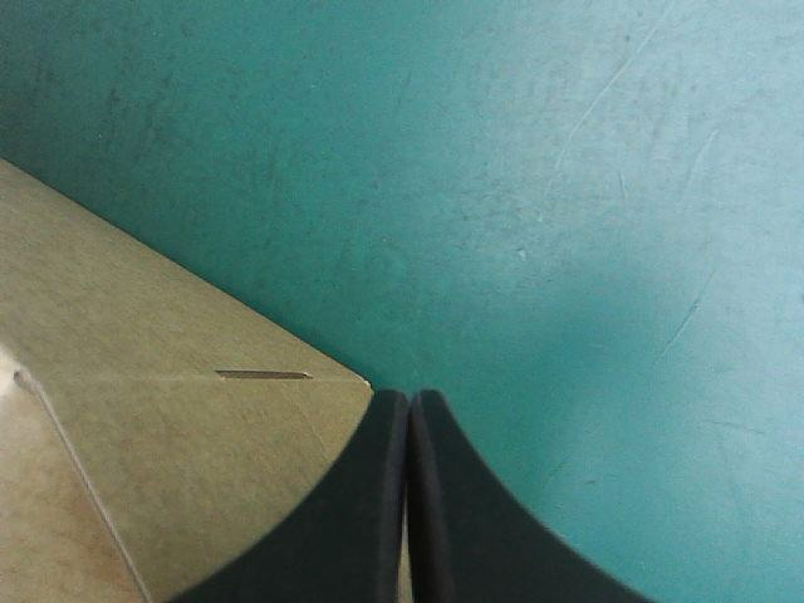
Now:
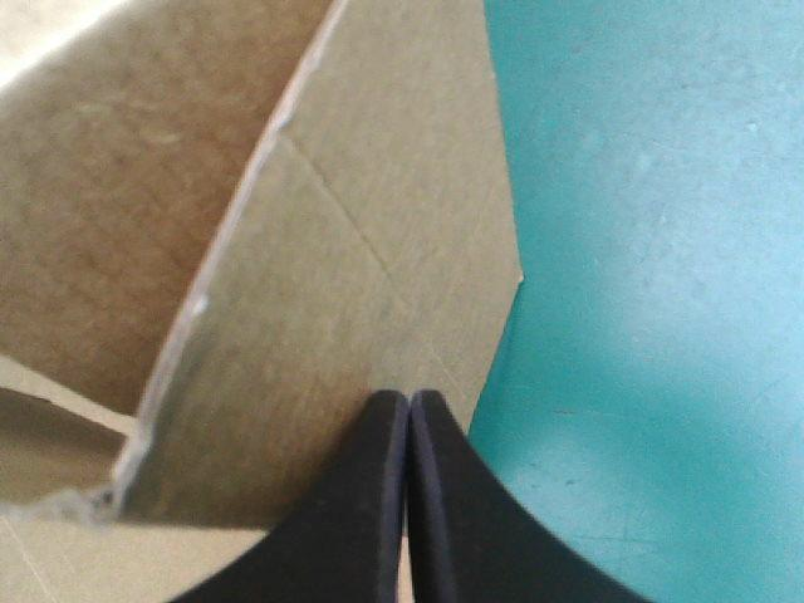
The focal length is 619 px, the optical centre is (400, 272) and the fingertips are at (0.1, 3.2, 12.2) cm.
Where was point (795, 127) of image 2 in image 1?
[555, 253]
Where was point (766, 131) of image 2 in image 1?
[533, 257]
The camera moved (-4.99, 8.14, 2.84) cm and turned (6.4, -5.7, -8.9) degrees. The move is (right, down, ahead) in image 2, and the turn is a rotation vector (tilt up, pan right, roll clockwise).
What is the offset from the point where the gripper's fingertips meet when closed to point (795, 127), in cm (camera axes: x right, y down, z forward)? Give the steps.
In image 1: (555, 253)
Lens distortion: small
Without the rotation = (555, 253) rotated by (-6.4, 5.7, 8.9) degrees = (619, 353)
Disparity in y = 353 - 127 = 226 px
Pixels from centre = 353 - 272 = 81 px
Depth = (focal length * move down - pixels from centre * move ahead) / disparity = (619 * 8.14 - 81 * 2.84) / 226 = (5038.66 - 230.04) / 226 = 4808.62 / 226 = 21.3 cm
Right of the camera = (x - centre x) * depth / focal length = (795 - 400) * 21.3 / 619 = 13.6 cm
Down from the camera = (y - centre y) * depth / focal length = (127 - 272) * 21.3 / 619 = -5.0 cm
Offset = (right, down, depth) - fingertips = (13.6, -5.0, 21.3) - (0.1, 3.2, 12.2) = (13.5, -8.2, 9.1) cm
Between the fingers? no
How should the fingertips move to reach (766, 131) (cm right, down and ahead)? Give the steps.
In image 1: (533, 257)
Lens distortion: small
Without the rotation = (533, 257) rotated by (-6.4, 5.7, 8.9) degrees = (595, 353)
Disparity in y = 353 - 131 = 222 px
Pixels from centre = 353 - 272 = 81 px
Depth = (focal length * move down - pixels from centre * move ahead) / disparity = (619 * 8.14 - 81 * 2.84) / 222 = (5038.66 - 230.04) / 222 = 4808.62 / 222 = 21.7 cm
Right of the camera = (x - centre x) * depth / focal length = (766 - 400) * 21.7 / 619 = 12.8 cm
Down from the camera = (y - centre y) * depth / focal length = (131 - 272) * 21.7 / 619 = -4.9 cm
Offset = (right, down, depth) - fingertips = (12.8, -4.9, 21.7) - (0.1, 3.2, 12.2) = (12.7, -8.1, 9.5) cm
Between the fingers? no
